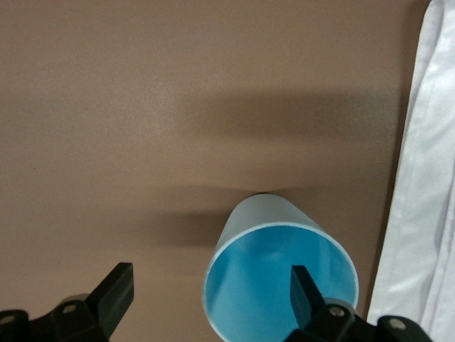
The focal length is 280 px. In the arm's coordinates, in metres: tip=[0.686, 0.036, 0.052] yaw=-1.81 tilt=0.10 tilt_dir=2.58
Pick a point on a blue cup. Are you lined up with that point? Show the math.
Blue cup: at (267, 236)
Where the gripper would land: (212, 278)
Gap right in the picture ≈ 0.037 m
Gap up in the picture ≈ 0.003 m
Picture right, in the arm's axes = (cos(yaw), sin(yaw)) = (cos(-1.81), sin(-1.81)) = (-0.237, -0.972)
Picture up, in the arm's axes = (-sin(yaw), cos(yaw)) = (0.972, -0.237)
Move = gap right · picture right + gap up · picture up = 0.037 · (-0.237, -0.972) + 0.003 · (0.972, -0.237) = (-0.006, -0.037) m
New position = tip + move = (0.686, 0.036) + (-0.006, -0.037) = (0.680, -0.001) m
Length of the move = √((-0.006)² + (-0.037)²) = 0.037 m
Lined up (within 0.02 m)? 0.037 ≥ 0.02, so no
